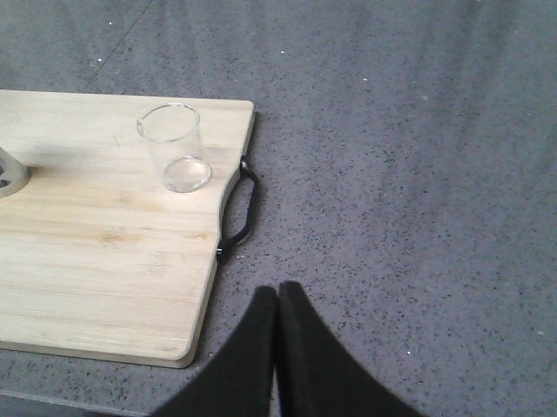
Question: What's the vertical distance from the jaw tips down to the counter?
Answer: 6.8 in

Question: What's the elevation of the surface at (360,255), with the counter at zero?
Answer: 0.0 in

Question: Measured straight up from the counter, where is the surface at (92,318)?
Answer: 0.7 in

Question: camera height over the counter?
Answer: 11.1 in

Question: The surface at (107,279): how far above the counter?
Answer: 0.7 in

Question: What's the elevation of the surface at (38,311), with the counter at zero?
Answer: 0.7 in

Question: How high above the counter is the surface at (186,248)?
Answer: 0.7 in

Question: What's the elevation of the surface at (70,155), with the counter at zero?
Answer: 0.6 in

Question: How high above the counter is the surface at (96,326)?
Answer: 0.7 in

